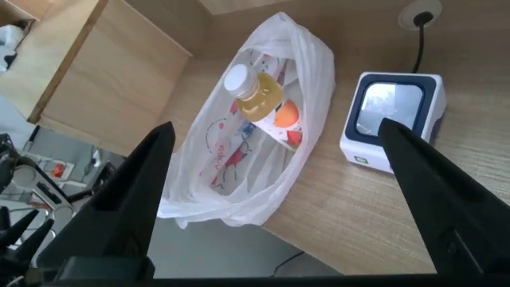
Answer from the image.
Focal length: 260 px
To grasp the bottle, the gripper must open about 5.8 centimetres.
